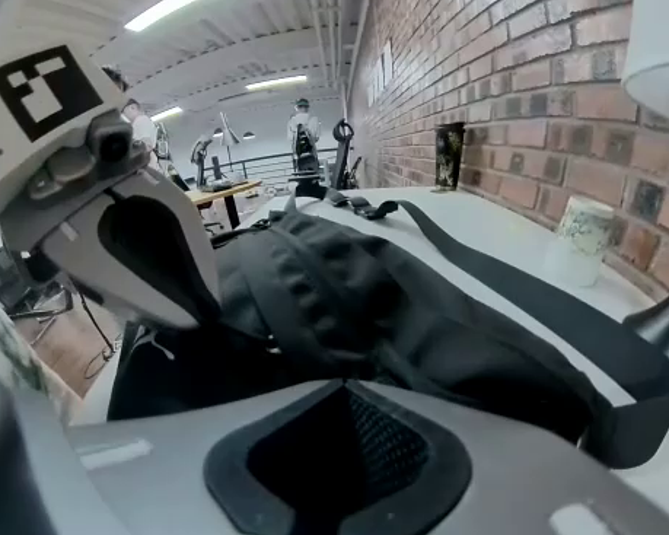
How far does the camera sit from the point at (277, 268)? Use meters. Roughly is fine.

Close to 0.16 meters.

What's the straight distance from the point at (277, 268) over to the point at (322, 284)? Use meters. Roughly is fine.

I get 0.04 meters.

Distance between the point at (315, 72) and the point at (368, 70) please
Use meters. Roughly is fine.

About 2.20 meters apart.

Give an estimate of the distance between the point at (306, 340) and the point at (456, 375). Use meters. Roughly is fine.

About 0.08 meters, straight-line.

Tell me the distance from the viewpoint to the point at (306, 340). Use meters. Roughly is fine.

It's roughly 0.12 meters from the lens.

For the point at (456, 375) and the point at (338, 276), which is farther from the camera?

The point at (338, 276), by depth.

